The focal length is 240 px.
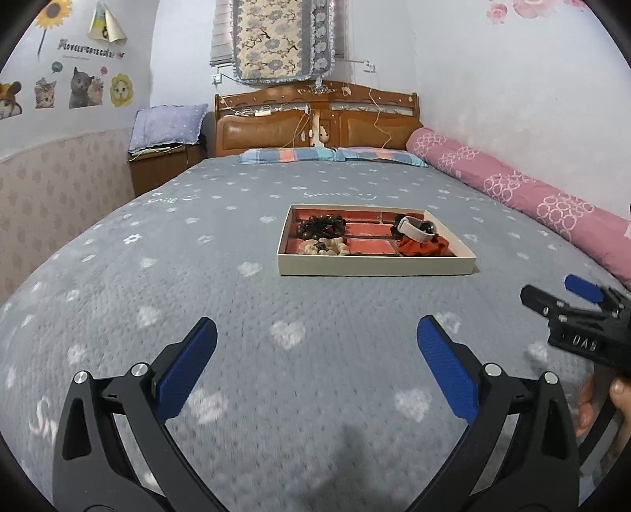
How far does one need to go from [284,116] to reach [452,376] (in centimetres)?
204.8

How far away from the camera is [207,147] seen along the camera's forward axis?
5.979ft

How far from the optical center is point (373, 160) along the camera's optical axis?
155.3cm

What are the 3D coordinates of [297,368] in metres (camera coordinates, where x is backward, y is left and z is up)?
(-0.220, 0.018, -0.116)

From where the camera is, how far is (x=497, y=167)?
0.950m

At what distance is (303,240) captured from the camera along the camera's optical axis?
0.455 metres

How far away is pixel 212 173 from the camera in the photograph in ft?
3.917

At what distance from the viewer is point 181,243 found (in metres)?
0.450

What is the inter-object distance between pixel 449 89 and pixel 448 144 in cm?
47.4

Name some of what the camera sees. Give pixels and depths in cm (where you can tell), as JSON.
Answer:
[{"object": "orange scrunchie", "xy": [422, 245], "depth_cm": 39.1}, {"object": "bed", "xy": [196, 275], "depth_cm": 35.1}, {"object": "jewelry tray", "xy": [376, 269], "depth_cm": 35.5}, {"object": "cream bead bracelet", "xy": [323, 247]}]

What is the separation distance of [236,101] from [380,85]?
1.269 metres

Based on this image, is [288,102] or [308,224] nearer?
[308,224]

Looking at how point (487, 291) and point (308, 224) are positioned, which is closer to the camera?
point (487, 291)

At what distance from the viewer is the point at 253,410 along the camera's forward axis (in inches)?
6.87

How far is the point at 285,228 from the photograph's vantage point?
1.447ft

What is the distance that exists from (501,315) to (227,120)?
2136 mm

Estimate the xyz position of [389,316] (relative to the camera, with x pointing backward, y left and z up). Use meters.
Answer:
(-0.286, -0.092, -0.081)

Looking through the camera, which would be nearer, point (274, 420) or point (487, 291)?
point (274, 420)
